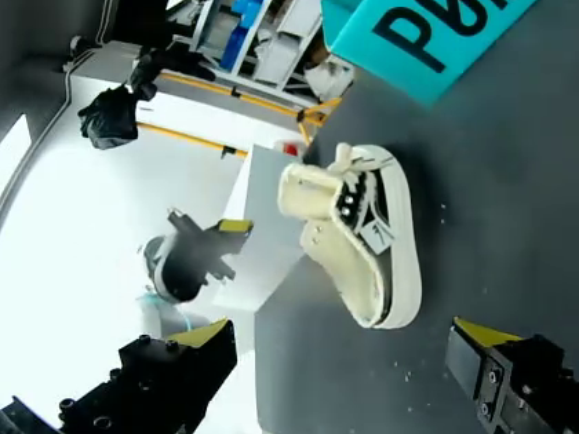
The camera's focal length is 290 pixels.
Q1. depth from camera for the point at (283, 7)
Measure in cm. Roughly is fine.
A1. 180 cm or so.

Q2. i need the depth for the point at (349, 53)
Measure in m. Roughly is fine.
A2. That's 0.28 m.

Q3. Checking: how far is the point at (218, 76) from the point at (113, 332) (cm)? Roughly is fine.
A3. About 204 cm, straight-line.

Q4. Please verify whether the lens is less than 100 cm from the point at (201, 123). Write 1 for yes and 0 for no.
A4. 0

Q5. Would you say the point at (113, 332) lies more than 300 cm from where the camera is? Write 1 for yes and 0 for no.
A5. 0

